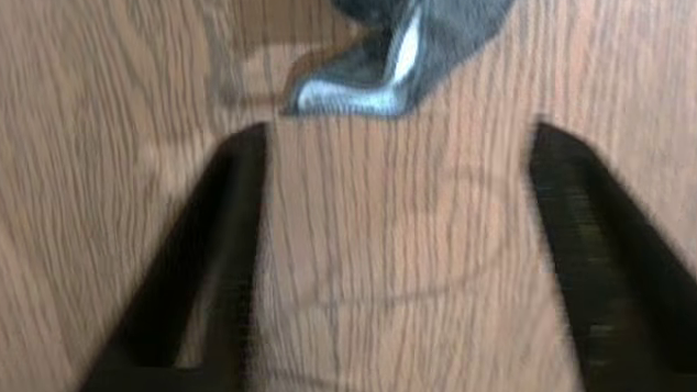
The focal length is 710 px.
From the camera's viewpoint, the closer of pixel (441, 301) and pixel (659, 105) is pixel (659, 105).
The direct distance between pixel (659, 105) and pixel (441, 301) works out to 157 mm.
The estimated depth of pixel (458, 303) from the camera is 410 mm.
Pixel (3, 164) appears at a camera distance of 362 mm.
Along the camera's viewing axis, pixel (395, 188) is 374 mm out.
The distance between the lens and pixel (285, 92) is 348 mm.
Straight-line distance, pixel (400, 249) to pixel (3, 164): 212 mm.
